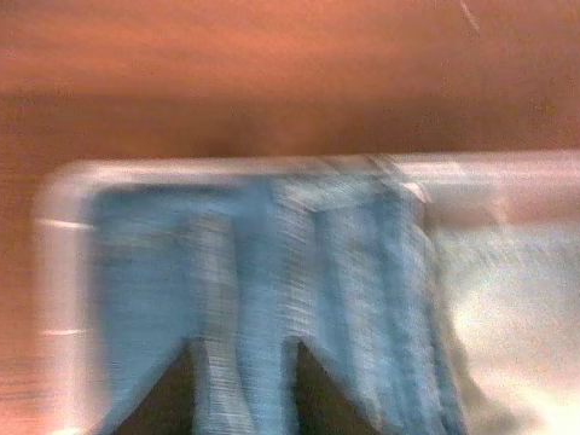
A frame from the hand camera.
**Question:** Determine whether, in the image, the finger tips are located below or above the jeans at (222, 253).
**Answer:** below

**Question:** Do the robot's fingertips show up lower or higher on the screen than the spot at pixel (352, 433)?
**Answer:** higher

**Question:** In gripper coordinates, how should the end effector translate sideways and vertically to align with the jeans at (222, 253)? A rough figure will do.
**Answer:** left by 1 cm, down by 4 cm

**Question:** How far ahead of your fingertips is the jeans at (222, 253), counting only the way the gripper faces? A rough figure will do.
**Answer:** 11 cm

